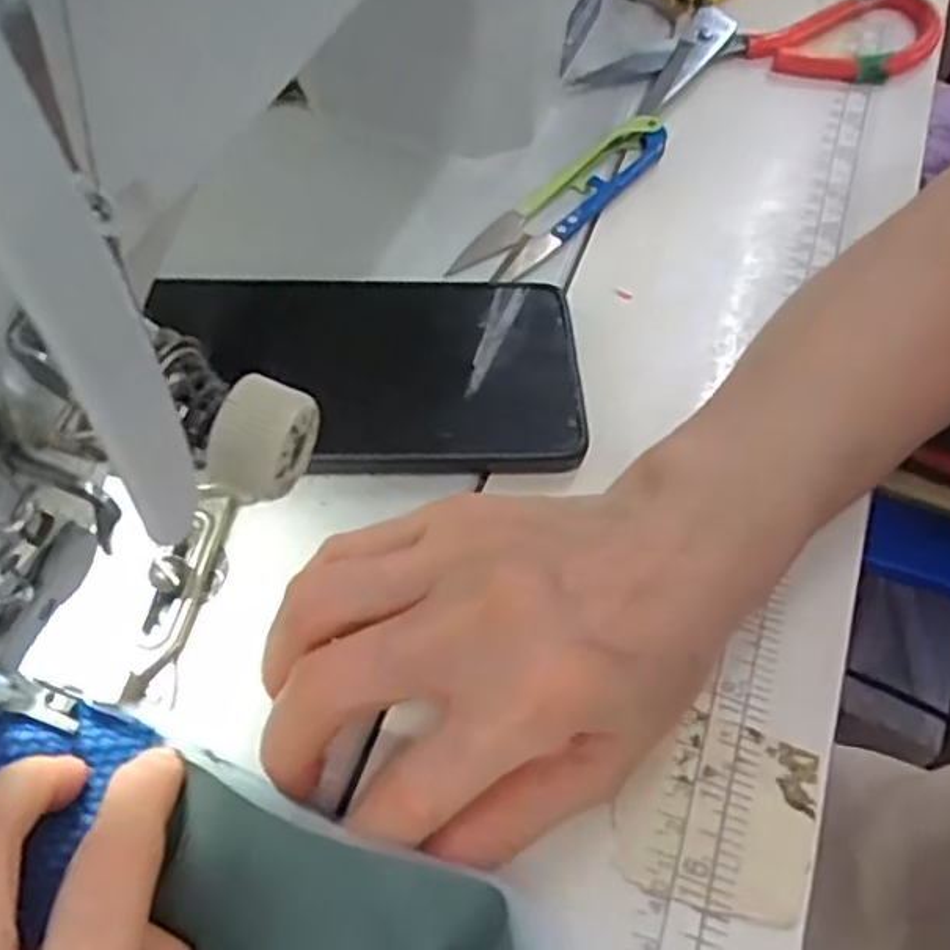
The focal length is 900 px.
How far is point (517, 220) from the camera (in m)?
0.36
